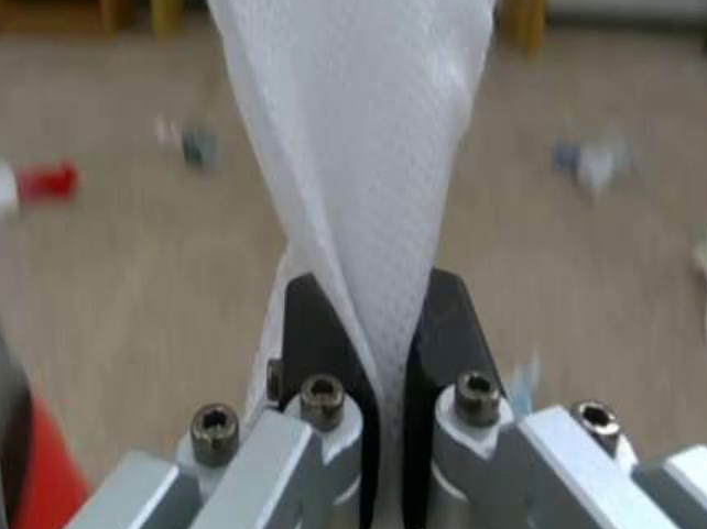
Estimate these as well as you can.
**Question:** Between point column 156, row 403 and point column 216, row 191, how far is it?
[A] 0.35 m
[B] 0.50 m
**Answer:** B

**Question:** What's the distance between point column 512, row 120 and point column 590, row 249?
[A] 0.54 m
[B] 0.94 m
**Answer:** A

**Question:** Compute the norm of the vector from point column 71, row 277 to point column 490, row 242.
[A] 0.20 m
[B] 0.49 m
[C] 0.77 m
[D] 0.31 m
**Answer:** C

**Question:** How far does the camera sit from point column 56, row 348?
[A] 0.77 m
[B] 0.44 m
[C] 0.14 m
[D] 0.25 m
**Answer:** A

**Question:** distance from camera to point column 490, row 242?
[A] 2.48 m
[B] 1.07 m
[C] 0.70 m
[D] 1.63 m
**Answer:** B

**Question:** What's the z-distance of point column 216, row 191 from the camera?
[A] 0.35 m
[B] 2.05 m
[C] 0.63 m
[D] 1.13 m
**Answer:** D

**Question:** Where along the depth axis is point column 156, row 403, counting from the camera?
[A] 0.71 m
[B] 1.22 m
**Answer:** A

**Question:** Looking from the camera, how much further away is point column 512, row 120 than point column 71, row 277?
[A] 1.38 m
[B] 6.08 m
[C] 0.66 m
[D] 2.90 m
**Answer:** C

